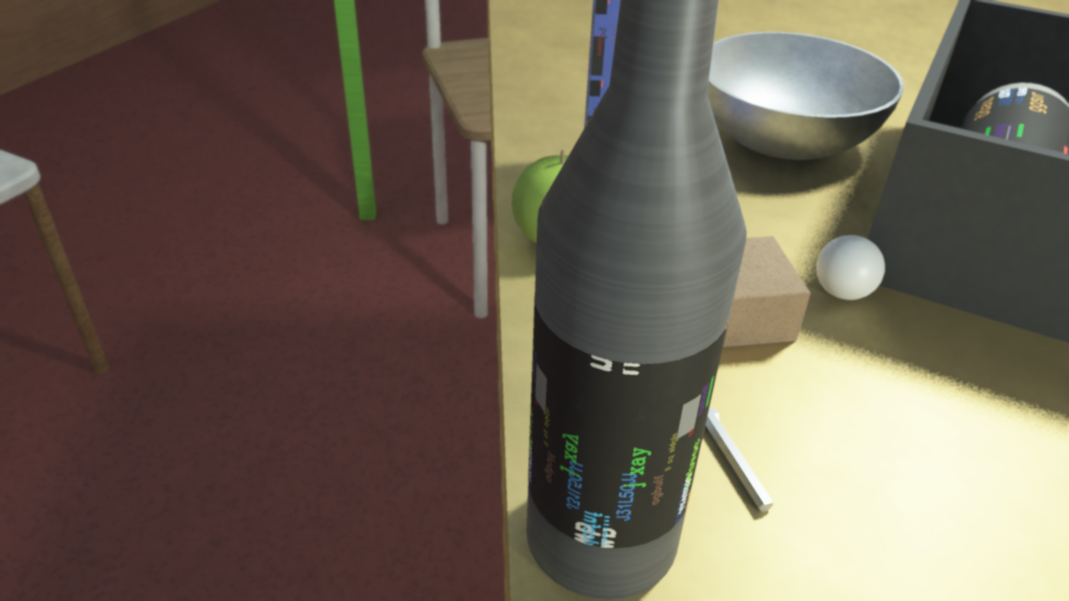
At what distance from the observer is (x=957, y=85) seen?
2.428ft

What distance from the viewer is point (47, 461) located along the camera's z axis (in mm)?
1551

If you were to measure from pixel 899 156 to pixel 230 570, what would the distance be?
1.227 meters

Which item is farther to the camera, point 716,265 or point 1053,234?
point 1053,234

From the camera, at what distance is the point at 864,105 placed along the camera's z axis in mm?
752

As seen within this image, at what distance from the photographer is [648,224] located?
281mm

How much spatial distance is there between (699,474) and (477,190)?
128.0cm

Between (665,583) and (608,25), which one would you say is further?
(608,25)

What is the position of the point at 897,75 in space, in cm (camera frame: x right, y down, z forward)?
(30.1, -18.7, 71.8)

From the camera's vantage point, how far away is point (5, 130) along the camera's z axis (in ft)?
8.142

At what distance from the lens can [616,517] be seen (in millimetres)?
365

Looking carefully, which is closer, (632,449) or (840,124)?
(632,449)

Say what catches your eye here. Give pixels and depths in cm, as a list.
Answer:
- bowl (802, 89): 79.1 cm
- hex key (737, 462): 46.0 cm

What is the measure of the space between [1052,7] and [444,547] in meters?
1.151

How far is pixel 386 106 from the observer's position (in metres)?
2.666

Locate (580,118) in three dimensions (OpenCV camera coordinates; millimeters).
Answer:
(41, -164, 778)

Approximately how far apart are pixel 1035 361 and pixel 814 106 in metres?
0.329

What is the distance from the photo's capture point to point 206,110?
2.614 m
